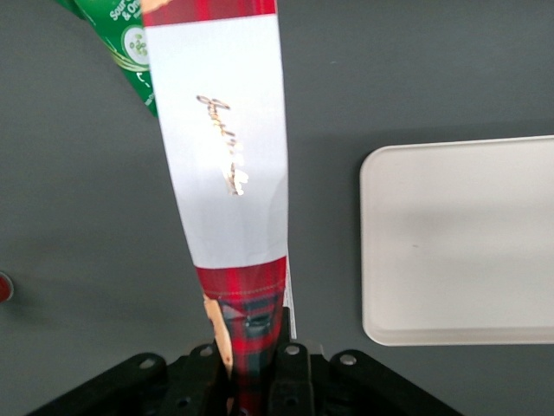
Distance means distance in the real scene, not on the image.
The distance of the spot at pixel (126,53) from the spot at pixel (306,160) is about 22.7 centimetres.
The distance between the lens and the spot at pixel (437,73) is 37.7 centimetres.
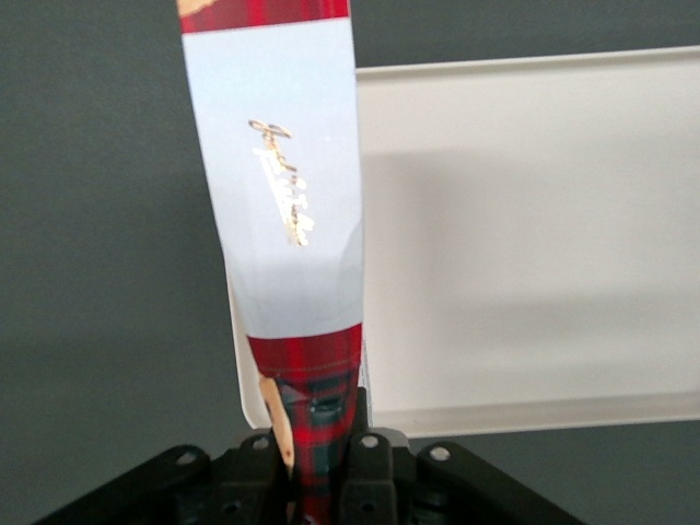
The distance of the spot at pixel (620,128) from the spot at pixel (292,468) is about 31.6 centimetres.
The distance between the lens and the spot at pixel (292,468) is 12.7 centimetres.
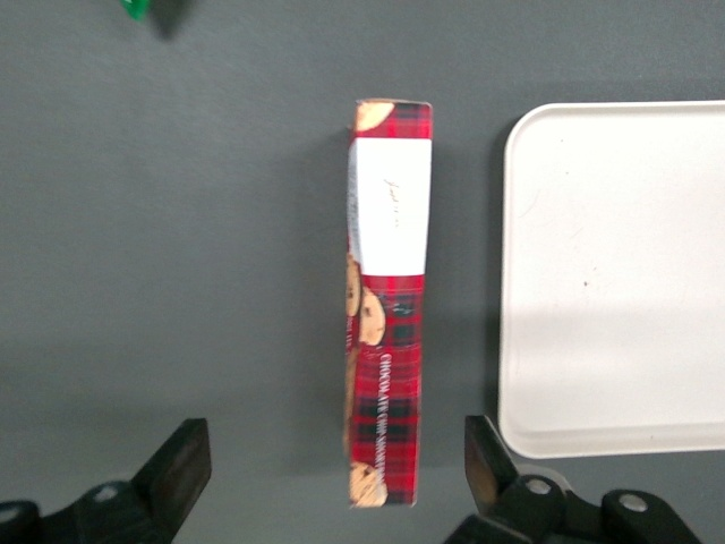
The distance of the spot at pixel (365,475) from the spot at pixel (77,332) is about 23.7 centimetres.
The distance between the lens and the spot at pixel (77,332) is 32.6 centimetres.
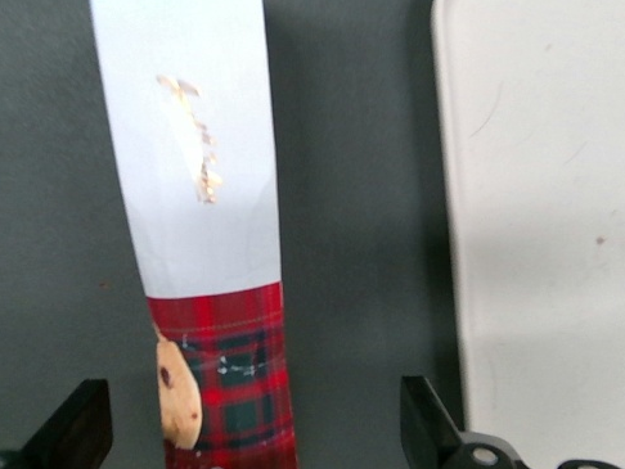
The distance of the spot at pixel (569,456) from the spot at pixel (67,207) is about 24.9 centimetres.
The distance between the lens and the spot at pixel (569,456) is 23.9 centimetres.
